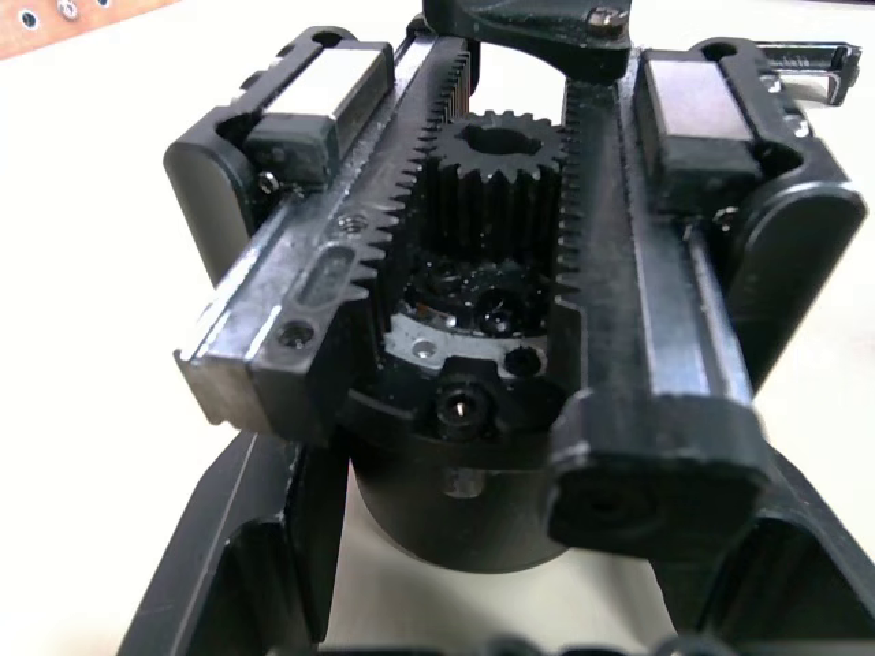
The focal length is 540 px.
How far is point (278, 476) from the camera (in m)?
0.063
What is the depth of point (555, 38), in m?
0.066
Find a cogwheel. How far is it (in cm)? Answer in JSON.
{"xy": [494, 167], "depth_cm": 6.1}
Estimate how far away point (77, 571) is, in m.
0.087
